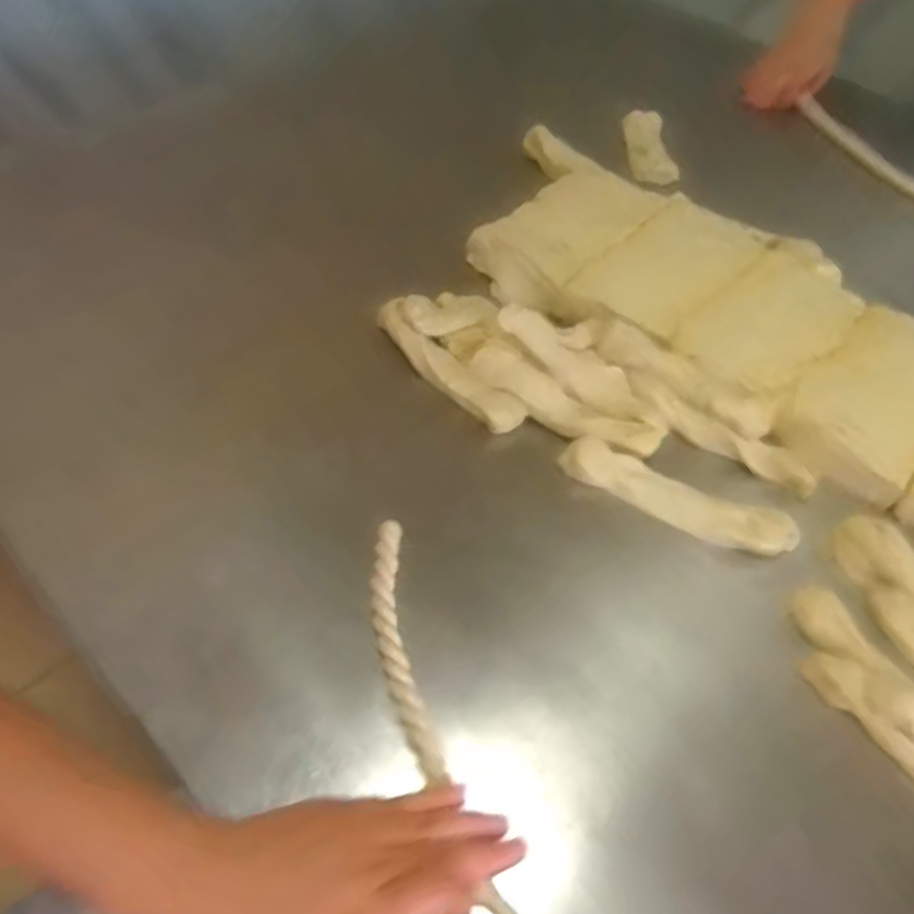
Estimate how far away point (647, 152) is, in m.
0.811
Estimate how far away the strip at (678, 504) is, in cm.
54.1
